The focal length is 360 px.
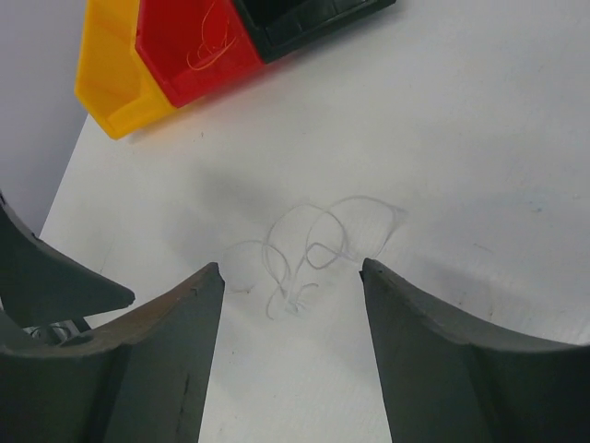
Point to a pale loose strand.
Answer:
[318, 241]

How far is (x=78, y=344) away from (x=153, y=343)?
0.56 inches

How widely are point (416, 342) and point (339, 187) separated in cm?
20.7

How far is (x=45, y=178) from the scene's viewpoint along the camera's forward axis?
61.9cm

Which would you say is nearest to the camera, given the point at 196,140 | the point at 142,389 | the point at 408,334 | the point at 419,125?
the point at 142,389

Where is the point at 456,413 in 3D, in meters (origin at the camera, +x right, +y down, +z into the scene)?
(0.030, 0.035, 0.066)

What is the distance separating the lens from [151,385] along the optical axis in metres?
0.076

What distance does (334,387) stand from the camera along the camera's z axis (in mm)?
256

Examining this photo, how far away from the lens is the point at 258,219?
325 mm

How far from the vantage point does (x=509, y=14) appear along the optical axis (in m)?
0.237

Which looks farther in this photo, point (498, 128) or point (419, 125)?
point (419, 125)

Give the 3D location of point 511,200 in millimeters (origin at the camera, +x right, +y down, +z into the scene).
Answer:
(130, -16, 216)

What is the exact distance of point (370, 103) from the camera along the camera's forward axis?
11.14 inches

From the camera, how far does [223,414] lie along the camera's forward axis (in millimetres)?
305

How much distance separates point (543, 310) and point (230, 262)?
0.786 ft

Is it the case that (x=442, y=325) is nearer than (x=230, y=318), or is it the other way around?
(x=442, y=325)

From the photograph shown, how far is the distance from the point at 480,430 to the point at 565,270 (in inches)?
6.94

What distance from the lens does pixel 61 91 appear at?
58.7 cm
